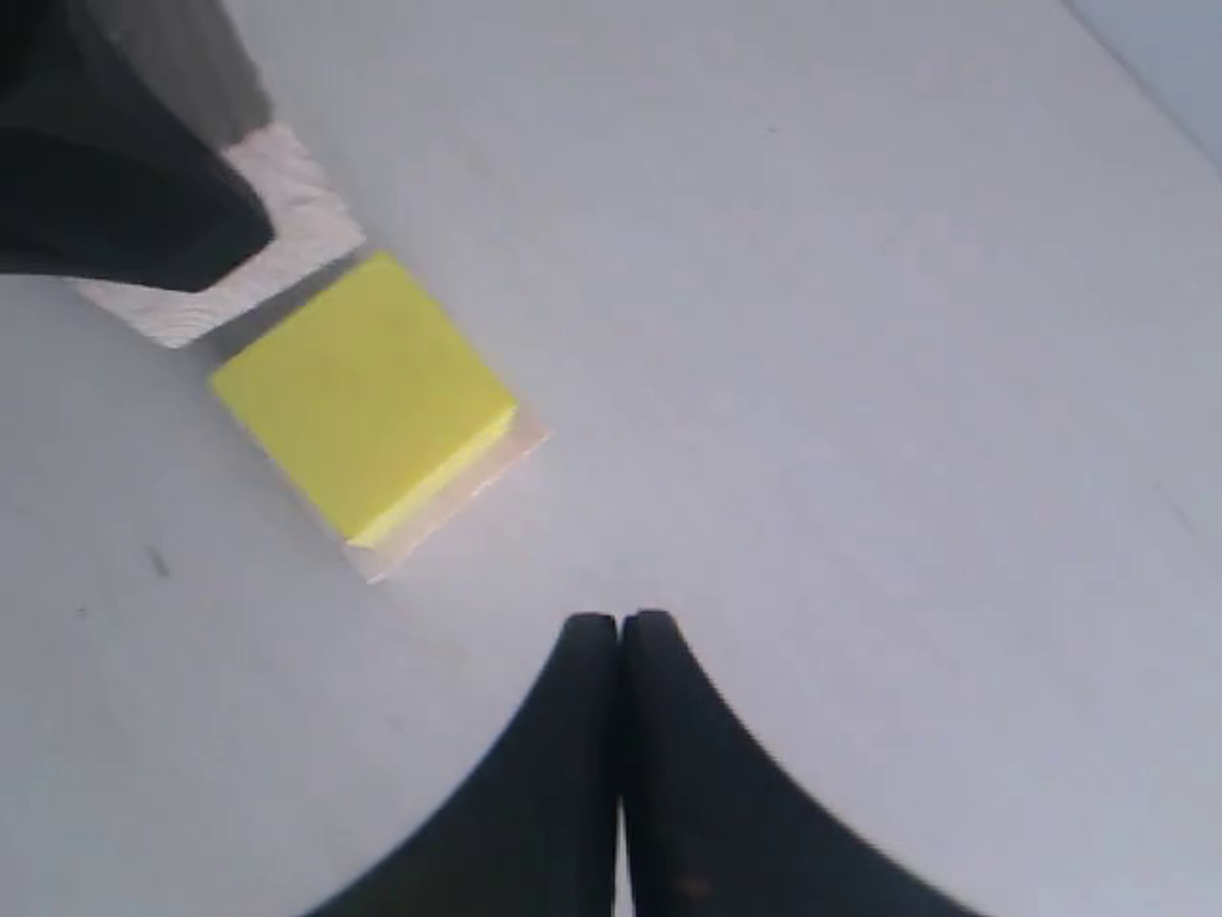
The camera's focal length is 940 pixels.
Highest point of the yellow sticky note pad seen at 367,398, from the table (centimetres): 14.2
